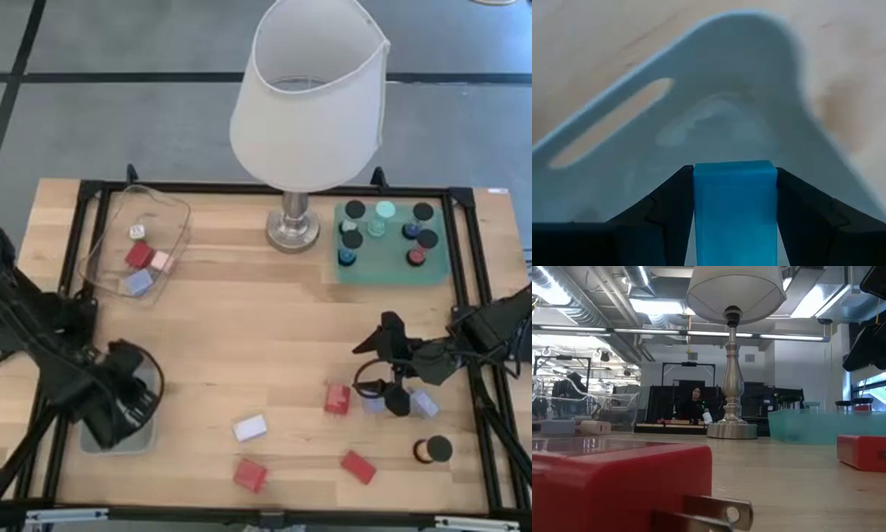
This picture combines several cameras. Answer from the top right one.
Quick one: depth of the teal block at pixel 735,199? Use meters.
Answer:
0.090
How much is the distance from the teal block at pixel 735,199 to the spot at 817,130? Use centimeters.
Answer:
9.4
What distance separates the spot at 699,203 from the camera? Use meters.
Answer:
0.090
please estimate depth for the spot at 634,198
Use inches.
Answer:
6.0
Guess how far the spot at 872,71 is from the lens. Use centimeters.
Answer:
15.7
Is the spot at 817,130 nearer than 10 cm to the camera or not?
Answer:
No
